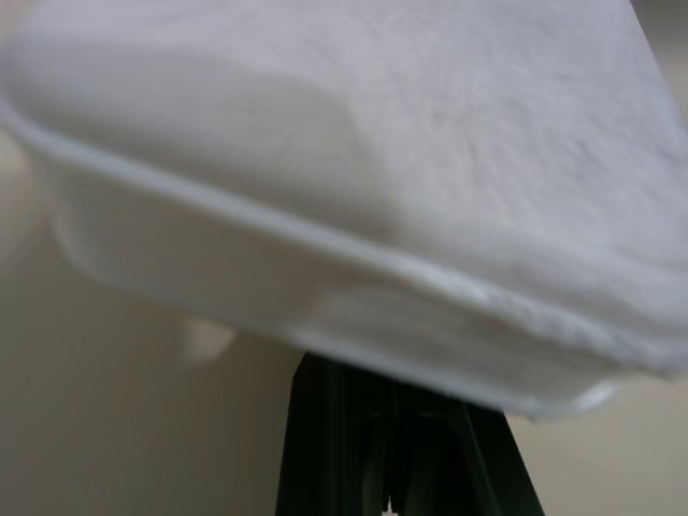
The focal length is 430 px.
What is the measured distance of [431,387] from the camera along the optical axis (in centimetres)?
6.4

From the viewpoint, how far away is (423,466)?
0.062 meters

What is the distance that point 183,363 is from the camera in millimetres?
87

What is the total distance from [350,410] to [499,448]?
21 mm

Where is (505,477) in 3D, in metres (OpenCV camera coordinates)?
(0.021, 0.029, 0.055)

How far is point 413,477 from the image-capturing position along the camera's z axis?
0.063 metres

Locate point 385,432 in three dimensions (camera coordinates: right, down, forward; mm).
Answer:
(6, 25, 61)

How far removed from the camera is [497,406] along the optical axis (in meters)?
0.063

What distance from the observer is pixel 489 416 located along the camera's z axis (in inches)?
2.42

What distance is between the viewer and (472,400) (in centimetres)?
6.3

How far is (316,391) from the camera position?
6.2cm

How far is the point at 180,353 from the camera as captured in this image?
0.288ft

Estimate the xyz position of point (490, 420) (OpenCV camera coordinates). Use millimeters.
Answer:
(21, 23, 61)
